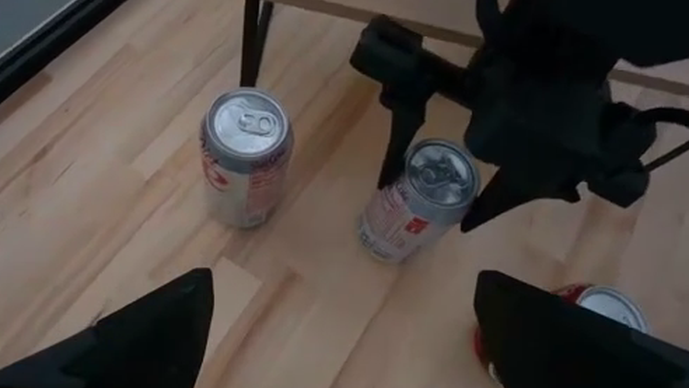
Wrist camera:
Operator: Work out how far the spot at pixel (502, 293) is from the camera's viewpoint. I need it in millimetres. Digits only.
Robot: 97
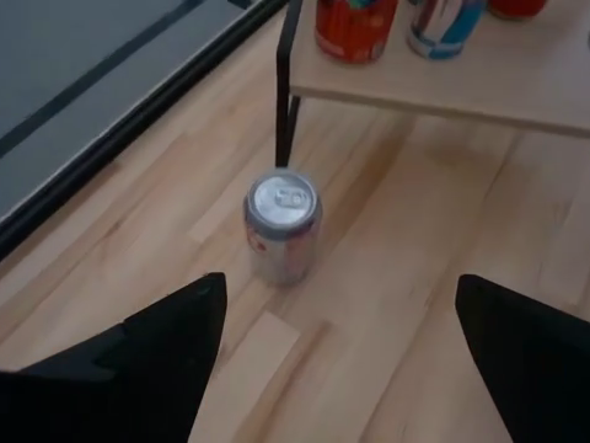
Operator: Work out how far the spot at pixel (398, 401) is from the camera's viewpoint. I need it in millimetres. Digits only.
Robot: 359
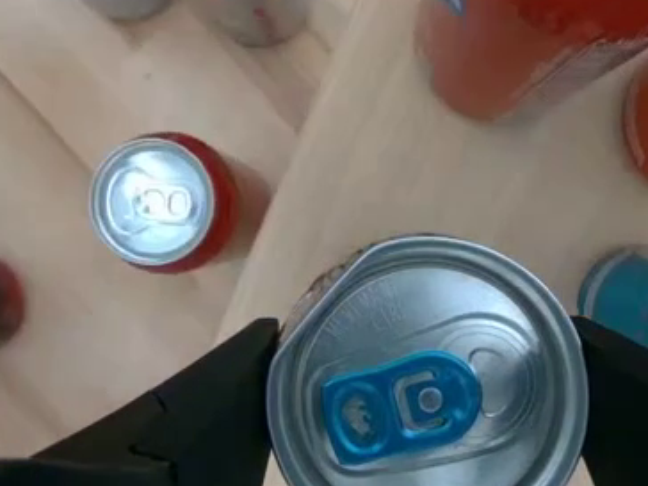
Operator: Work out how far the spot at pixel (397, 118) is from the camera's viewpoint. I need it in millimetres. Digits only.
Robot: 222
